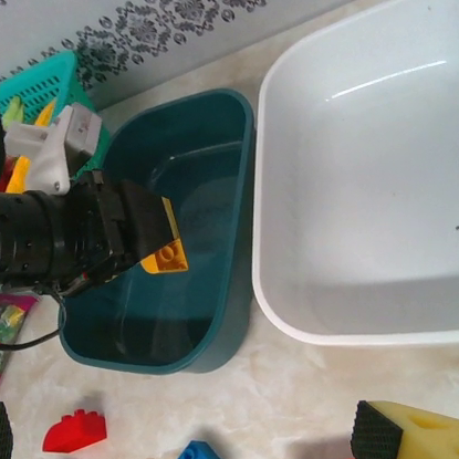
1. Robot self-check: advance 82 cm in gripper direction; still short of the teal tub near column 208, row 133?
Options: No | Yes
No
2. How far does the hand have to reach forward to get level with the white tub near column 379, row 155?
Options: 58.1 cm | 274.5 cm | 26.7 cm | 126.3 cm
26.7 cm
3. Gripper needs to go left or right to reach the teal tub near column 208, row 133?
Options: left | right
right
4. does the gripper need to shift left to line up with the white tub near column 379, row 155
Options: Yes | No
No
